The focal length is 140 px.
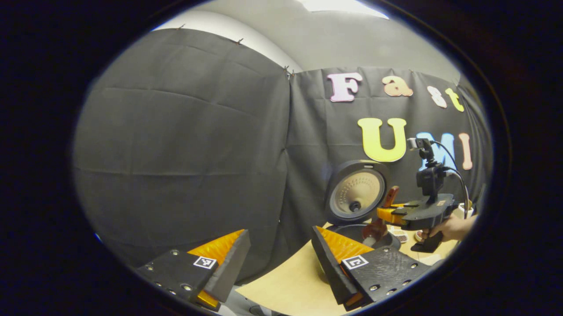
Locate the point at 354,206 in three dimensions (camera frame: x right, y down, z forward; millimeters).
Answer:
(264, 196, 435)

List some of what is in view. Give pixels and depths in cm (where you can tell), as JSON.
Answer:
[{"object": "wooden spoon", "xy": [378, 223], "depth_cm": 28.5}, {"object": "light wooden table", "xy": [290, 281]}, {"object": "dark inner pot", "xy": [352, 231]}]

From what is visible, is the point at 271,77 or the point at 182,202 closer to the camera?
the point at 182,202

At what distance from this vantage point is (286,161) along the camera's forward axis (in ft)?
3.515

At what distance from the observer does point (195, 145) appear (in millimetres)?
552

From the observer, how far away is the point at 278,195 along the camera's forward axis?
0.969m

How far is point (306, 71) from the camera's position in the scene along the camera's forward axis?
1102 millimetres

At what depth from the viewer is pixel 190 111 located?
0.516 m

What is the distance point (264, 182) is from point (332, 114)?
0.735 metres

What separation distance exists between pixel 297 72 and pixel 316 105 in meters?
0.529

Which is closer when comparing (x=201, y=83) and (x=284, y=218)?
(x=201, y=83)

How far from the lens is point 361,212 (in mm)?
433

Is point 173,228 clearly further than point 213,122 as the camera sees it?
No

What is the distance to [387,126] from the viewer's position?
732 millimetres

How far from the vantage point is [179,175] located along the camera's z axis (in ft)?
1.590

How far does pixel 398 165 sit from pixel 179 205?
4.071 feet

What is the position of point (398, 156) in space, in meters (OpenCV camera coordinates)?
(0.750, -0.026, 0.669)

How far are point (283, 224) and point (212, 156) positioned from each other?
0.836 meters
